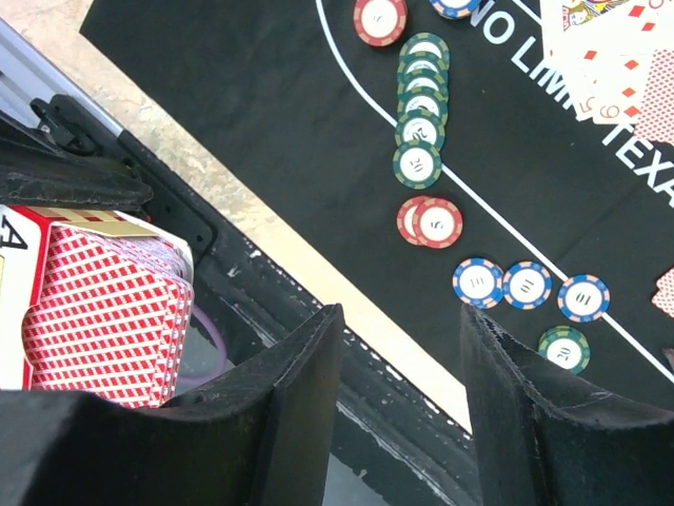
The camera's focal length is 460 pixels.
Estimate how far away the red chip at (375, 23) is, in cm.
35.2
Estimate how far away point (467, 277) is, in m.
0.377
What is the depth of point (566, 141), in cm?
34.7
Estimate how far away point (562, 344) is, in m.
0.374
